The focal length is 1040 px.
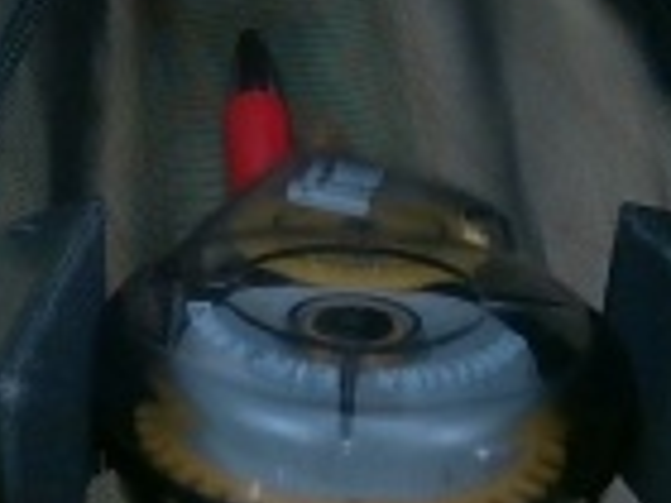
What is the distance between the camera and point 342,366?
0.281 ft

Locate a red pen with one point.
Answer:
[261,136]

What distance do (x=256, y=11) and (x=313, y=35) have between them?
1.3cm

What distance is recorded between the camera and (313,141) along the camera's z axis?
19.7 centimetres

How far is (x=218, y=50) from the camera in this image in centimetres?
20.2

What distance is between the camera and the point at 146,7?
0.20m

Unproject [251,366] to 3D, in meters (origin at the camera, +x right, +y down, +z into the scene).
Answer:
(-0.007, 0.010, 0.087)

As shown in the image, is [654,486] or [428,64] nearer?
[654,486]

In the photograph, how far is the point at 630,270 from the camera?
98mm

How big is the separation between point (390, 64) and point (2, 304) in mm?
138

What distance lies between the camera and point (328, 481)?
8.1 cm

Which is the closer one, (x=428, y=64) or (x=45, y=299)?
(x=45, y=299)

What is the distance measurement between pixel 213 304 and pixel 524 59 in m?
0.13

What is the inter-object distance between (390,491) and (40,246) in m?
0.04

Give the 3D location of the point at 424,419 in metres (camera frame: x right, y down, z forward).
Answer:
(0.007, 0.013, 0.083)

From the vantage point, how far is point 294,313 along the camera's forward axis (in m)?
0.09

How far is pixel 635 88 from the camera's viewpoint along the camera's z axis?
127mm

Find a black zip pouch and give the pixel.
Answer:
(11, 74)

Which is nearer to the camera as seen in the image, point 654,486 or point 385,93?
point 654,486

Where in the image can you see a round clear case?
(352,433)
